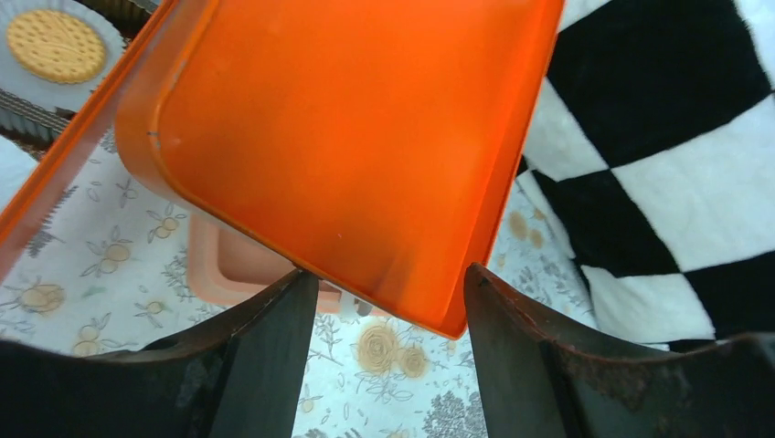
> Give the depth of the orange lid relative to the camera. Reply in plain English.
Around 16.3 centimetres.
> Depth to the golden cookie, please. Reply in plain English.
Estimated at 25.0 centimetres.
